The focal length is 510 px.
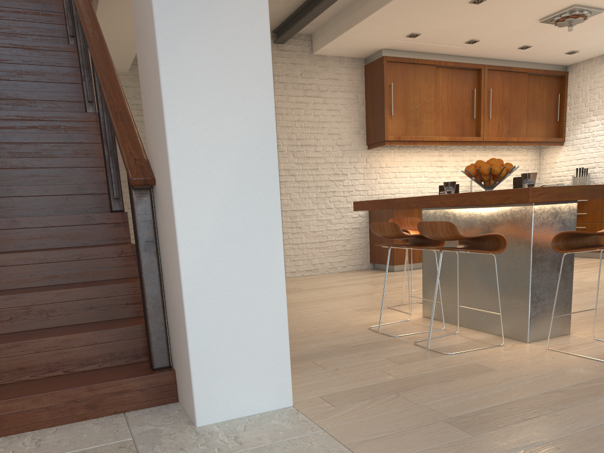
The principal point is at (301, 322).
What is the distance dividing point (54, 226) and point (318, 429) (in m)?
2.04

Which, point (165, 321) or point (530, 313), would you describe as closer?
point (165, 321)

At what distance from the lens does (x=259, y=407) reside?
227cm

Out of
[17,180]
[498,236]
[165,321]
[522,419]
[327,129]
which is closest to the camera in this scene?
[522,419]

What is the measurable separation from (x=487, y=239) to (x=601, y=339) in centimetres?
94

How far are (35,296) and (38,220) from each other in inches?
24.8

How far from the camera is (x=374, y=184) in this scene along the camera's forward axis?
723 cm

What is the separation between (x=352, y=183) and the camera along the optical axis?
7085 millimetres

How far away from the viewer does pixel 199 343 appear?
2.11 meters

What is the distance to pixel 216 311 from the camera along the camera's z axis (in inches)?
83.3

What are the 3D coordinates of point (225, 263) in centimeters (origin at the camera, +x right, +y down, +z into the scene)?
(-31, -24, 210)

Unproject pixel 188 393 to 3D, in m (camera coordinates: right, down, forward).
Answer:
(-0.49, 0.31, 2.22)

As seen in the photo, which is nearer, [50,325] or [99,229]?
[50,325]

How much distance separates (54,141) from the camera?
3590mm

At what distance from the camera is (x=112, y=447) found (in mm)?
2016

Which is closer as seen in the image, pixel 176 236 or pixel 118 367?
pixel 176 236

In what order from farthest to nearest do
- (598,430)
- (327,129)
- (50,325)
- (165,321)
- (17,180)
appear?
(327,129)
(17,180)
(50,325)
(165,321)
(598,430)

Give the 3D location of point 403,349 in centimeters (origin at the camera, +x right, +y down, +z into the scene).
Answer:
(63, 17, 317)

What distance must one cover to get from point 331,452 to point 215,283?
81cm

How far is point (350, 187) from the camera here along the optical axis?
708 centimetres

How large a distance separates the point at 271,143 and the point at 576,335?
7.73ft

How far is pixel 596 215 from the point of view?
7085 millimetres

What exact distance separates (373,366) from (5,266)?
6.71ft
